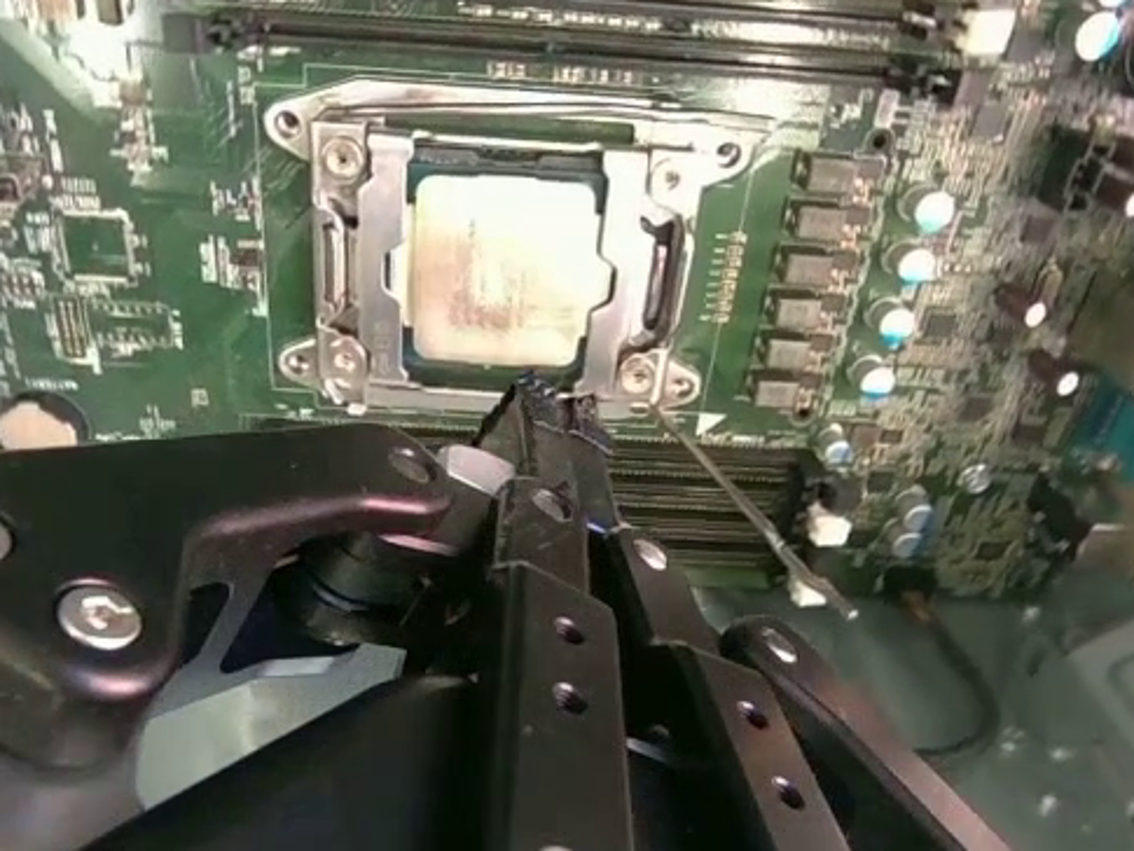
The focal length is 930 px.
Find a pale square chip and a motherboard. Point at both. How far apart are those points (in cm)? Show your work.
Pale square chip: at (510, 274), depth ~ 20.5 cm
Motherboard: at (859, 209), depth ~ 20.2 cm
Offset in the image plane ~ 7.8 cm
Depth offset = 20.5 - 20.2 = 0.3 cm
Straight-line distance = sqrt(offset in the image plane**2 + depth offset**2) = sqrt(7.8**2 + 0.3**2) = 7.8 cm
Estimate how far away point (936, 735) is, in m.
0.223
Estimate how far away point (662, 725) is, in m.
0.097
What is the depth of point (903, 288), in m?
0.213
